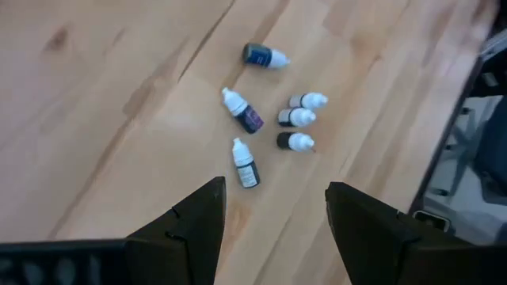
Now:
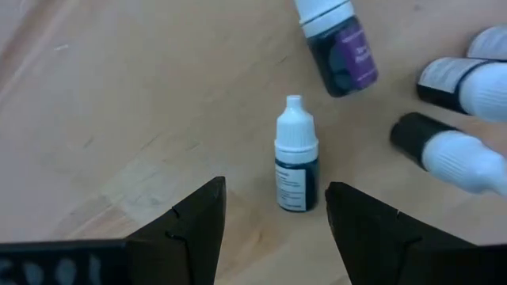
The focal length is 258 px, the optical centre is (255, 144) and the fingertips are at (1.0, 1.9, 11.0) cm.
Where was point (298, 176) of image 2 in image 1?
[249, 169]
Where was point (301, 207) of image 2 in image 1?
[254, 183]
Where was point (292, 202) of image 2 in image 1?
[250, 182]
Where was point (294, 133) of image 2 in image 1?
[241, 152]
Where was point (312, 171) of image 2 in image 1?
[253, 165]
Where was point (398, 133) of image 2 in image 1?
[279, 141]
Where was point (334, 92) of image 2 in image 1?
[250, 132]
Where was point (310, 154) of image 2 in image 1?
[251, 158]
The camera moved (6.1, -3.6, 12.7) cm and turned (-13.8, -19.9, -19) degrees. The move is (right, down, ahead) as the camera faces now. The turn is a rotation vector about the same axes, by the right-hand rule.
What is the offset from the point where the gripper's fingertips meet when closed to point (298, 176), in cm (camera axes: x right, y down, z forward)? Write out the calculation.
In image 1: (249, 169)
Lens distortion: small
Without the rotation = (249, 169) rotated by (13.8, 19.9, 19) degrees = (343, 119)
Disparity in y = 119 − 176 = -57 px
Pixels from centre = 119 − 144 = -25 px
Depth = (focal length × move down − pixels from centre × move ahead) / disparity = (258 × (-3.6) − (-25) × 12.7) / (-57) = (-928.8 − (-317.5)) / (-57) = -611.3 / (-57) = 10.7 cm
Right of the camera = (x − centre x) × depth / focal length = (298 − 255) × 10.7 / 258 = 1.8 cm
Down from the camera = (y − centre y) × depth / focal length = (176 − 144) × 10.7 / 258 = 1.3 cm
From the fingertips = (right, down, depth) − fingertips = (1.8, 1.3, 10.7) − (1.0, 1.9, 11.0) = (0.8, -0.6, -0.3) cm
Between the fingers? yes
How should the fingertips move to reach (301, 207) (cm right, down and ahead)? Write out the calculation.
In image 1: (254, 183)
Lens distortion: small
Without the rotation = (254, 183) rotated by (13.8, 19.9, 19) degrees = (343, 134)
Disparity in y = 134 − 207 = -73 px
Pixels from centre = 134 − 144 = -10 px
Depth = (focal length × move down − pixels from centre × move ahead) / disparity = (258 × (-3.6) − (-10) × 12.7) / (-73) = (-928.8 − (-127)) / (-73) = -801.8 / (-73) = 11.0 cm
Right of the camera = (x − centre x) × depth / focal length = (301 − 255) × 11.0 / 258 = 2.0 cm
Down from the camera = (y − centre y) × depth / focal length = (207 − 144) × 11.0 / 258 = 2.7 cm
From the fingertips = (right, down, depth) − fingertips = (2.0, 2.7, 11.0) − (1.0, 1.9, 11.0) = (1.0, 0.8, 0.0) cm
Between the fingers? yes
